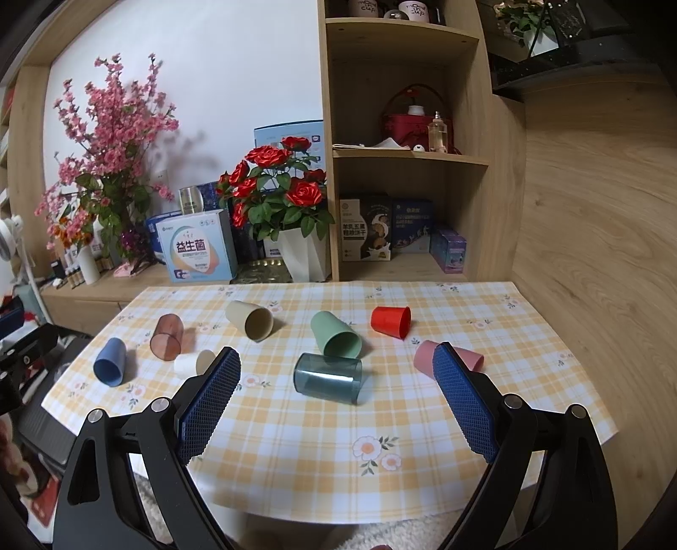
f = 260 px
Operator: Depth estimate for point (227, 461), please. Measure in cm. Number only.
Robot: 27
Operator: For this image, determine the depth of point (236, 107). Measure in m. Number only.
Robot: 0.82
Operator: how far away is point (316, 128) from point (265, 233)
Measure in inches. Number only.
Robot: 17
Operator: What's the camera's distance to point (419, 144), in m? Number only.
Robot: 0.69
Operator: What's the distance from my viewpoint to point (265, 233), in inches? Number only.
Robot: 26
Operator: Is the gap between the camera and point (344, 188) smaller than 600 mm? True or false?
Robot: False
